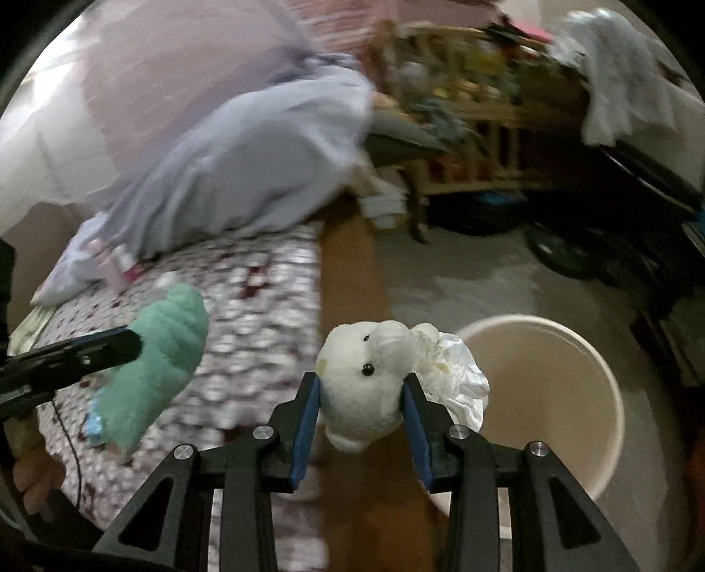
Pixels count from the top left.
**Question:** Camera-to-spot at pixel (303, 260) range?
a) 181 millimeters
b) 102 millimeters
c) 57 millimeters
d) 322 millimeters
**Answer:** d) 322 millimeters

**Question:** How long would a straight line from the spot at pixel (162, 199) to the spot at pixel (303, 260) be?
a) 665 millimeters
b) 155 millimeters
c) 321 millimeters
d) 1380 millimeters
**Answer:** c) 321 millimeters

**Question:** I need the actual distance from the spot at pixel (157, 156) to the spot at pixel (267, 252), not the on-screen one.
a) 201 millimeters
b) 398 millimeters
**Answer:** b) 398 millimeters

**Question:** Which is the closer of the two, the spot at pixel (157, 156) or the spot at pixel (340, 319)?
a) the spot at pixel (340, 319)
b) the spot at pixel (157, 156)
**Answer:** a) the spot at pixel (340, 319)

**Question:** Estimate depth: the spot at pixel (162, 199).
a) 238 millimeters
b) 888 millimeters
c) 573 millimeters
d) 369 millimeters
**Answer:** d) 369 millimeters

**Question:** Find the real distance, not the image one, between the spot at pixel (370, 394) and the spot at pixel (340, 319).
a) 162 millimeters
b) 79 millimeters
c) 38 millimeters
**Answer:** a) 162 millimeters

